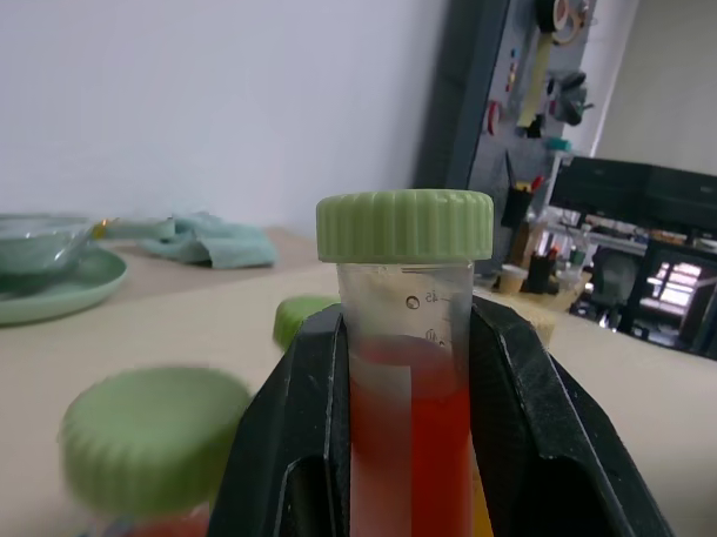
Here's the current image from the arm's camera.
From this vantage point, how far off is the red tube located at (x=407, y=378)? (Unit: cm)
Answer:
8.3 centimetres.
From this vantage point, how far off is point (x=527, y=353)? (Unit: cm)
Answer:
7.3 centimetres.
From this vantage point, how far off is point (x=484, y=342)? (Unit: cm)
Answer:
8.0 centimetres.
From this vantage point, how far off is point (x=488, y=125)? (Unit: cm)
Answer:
113.2 centimetres.
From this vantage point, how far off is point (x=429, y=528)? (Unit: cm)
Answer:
8.6 centimetres.
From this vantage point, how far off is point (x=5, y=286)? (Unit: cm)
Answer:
40.0 centimetres.
